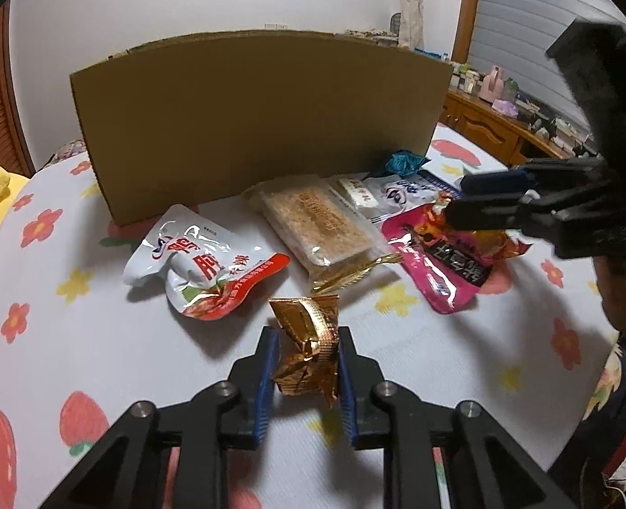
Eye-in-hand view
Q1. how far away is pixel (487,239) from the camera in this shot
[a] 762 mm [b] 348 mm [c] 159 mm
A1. [c]

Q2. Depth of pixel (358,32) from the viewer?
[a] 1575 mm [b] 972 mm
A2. [a]

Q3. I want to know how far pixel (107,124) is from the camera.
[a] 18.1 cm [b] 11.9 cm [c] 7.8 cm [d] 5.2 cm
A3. [b]

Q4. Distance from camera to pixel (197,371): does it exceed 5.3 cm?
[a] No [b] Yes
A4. [b]

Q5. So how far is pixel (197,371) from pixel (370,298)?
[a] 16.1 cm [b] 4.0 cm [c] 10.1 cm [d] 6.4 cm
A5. [c]

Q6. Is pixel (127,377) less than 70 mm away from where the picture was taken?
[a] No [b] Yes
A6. [a]

